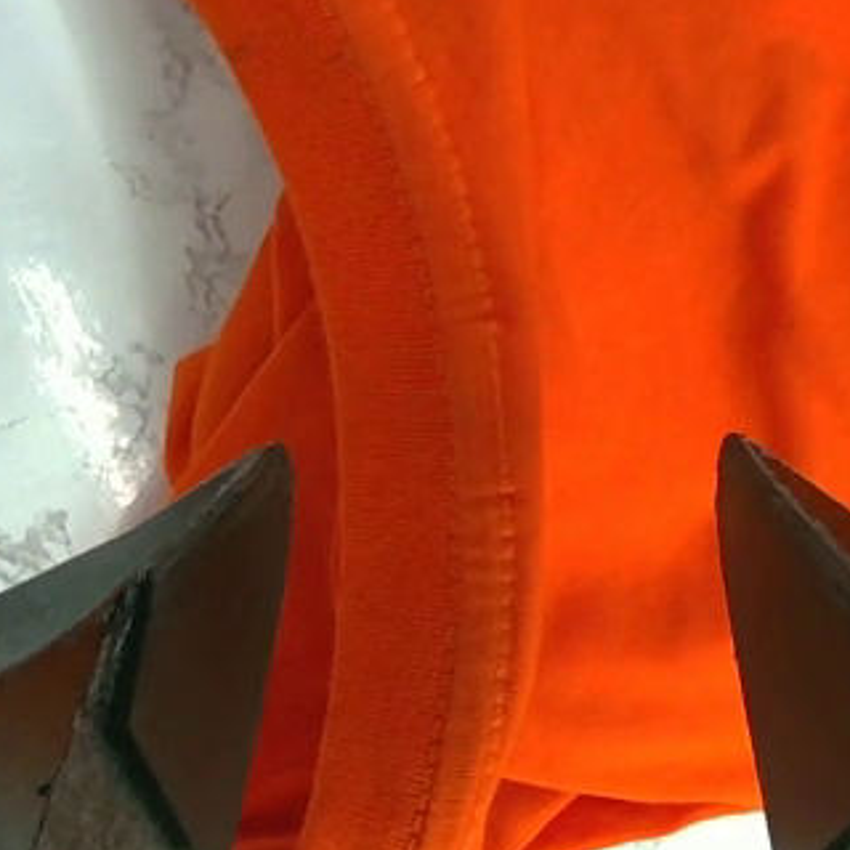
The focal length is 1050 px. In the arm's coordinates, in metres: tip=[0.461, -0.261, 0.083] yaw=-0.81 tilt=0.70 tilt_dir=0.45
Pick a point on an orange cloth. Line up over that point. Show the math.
Orange cloth: at (694, 107)
Going straight down, the gripper lands at: (484, 443)
Gap right in the image: about 0.043 m
Gap up in the image: about 0.051 m
Image right, in the arm's axes = (cos(yaw), sin(yaw)) = (cos(-0.81), sin(-0.81)) = (0.689, -0.724)
Image up, in the arm's axes = (-sin(yaw), cos(yaw)) = (0.724, 0.689)
Move = gap right * image right + gap up * image up = 0.043 * (0.689, -0.724) + 0.051 * (0.724, 0.689) = (0.067, 0.004) m
New position = tip + move = (0.461, -0.261) + (0.067, 0.004) = (0.528, -0.257) m
Distance to move = sqrt(0.067^2 + 0.004^2) = 0.067 m
Lined up before moving (within 0.02 m)? 0.067 >= 0.02, so no
